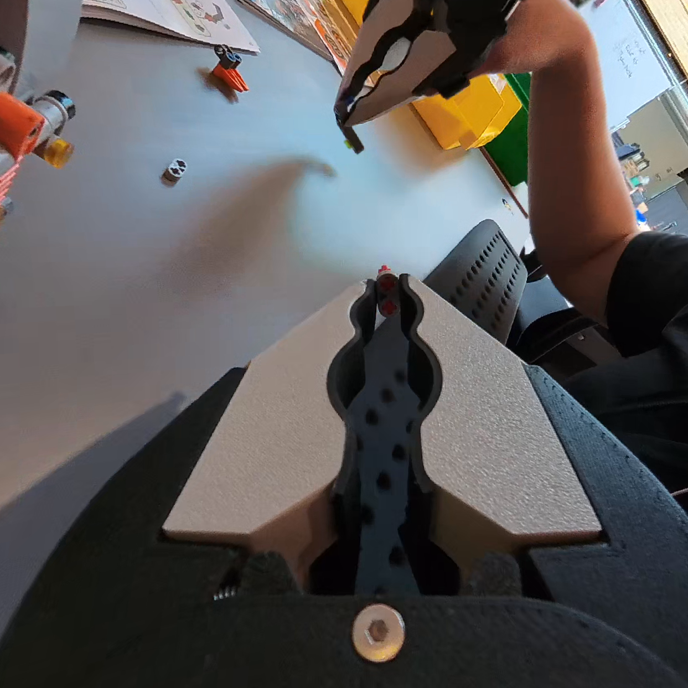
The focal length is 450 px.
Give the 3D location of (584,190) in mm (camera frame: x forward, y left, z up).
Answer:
(380, -222, 142)

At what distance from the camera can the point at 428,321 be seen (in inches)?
4.27

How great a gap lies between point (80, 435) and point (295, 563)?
0.377 ft

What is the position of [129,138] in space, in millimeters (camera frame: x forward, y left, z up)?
(229, 104, 103)

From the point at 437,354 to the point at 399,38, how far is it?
0.309 m

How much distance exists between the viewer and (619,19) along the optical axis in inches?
116.69

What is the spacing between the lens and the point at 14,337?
159 millimetres

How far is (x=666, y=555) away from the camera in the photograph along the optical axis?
58 millimetres

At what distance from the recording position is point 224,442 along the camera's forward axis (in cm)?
8.2

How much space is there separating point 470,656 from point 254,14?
0.481m

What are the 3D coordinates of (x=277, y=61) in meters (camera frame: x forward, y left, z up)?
(0.379, 0.055, 0.244)

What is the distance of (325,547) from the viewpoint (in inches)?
3.10

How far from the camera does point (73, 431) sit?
15.9cm

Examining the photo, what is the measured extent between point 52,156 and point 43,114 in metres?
0.012

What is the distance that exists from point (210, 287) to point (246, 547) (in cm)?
17.4

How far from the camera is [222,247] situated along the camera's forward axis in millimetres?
240

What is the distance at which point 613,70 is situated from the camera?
3102 mm

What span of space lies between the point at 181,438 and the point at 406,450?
169mm
